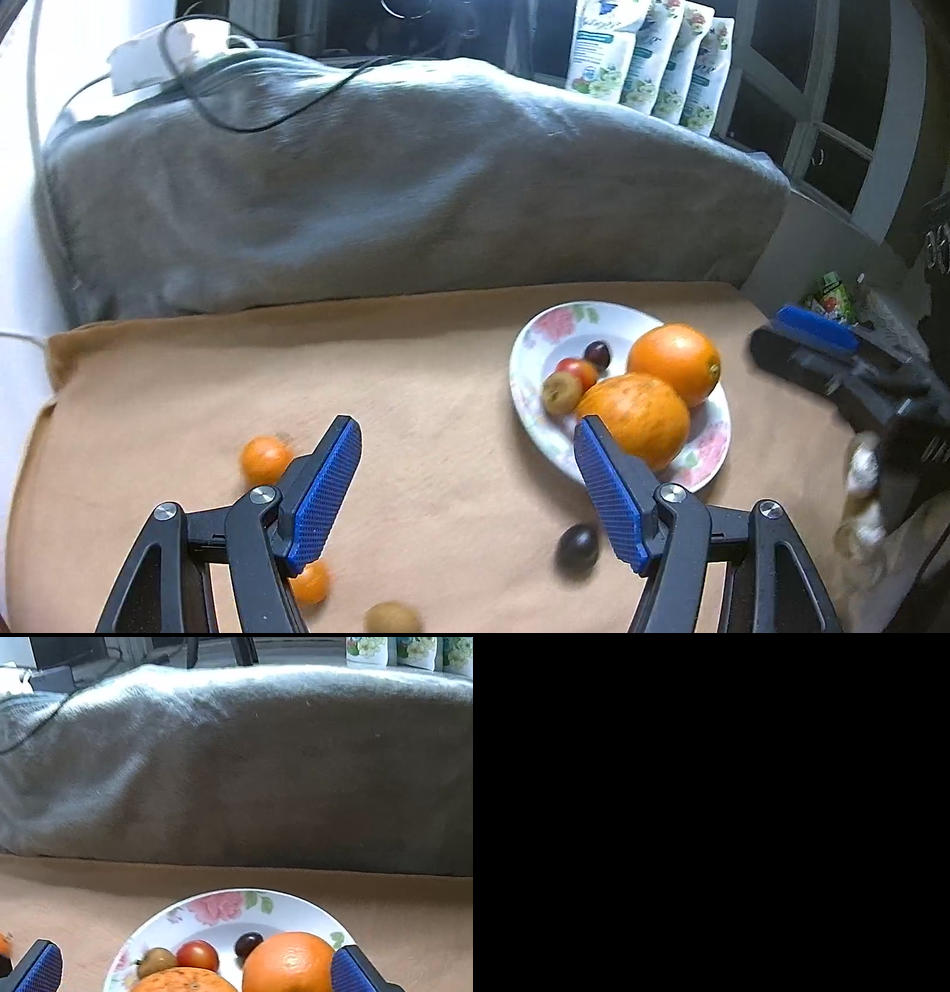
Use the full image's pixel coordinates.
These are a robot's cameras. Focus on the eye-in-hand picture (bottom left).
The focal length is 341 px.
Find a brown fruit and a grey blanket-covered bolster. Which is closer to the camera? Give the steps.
Brown fruit: pixel (157, 962), depth ≈ 22.2 cm
Grey blanket-covered bolster: pixel (274, 768), depth ≈ 24.8 cm
Depths: 22.2 < 24.8
Answer: brown fruit
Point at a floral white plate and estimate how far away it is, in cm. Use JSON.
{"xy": [301, 903], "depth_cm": 25.3}
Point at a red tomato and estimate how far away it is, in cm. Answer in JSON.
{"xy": [198, 955], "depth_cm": 23.3}
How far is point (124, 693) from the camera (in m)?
0.262
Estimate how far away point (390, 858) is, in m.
0.265
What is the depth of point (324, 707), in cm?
21.3
